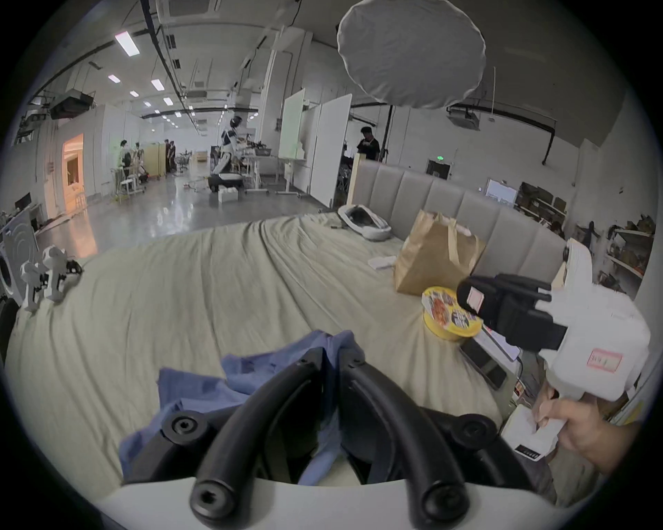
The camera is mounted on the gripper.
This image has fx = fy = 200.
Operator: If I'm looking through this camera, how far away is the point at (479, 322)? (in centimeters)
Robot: approx. 42 centimeters
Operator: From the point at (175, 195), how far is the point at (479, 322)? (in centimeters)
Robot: approx. 468 centimeters
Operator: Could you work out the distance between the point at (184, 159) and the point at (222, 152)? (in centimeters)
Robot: approx. 293 centimeters
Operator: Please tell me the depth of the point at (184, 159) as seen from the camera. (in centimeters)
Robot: approx. 432 centimeters
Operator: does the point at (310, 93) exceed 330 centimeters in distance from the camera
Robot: yep
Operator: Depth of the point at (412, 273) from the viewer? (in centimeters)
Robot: approx. 53 centimeters
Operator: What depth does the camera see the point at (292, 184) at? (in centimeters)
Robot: approx. 411 centimeters
